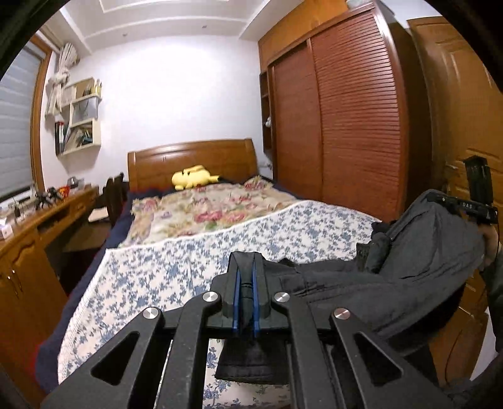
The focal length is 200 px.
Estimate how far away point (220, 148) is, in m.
2.025
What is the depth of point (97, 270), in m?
0.637
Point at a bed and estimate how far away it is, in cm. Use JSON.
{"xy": [188, 252], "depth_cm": 78.7}
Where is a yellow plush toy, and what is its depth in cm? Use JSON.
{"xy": [191, 181], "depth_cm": 176.2}
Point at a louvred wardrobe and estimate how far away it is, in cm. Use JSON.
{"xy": [345, 126], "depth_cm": 103.2}
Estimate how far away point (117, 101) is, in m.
1.467
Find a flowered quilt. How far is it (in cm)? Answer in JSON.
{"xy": [204, 214], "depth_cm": 127.2}
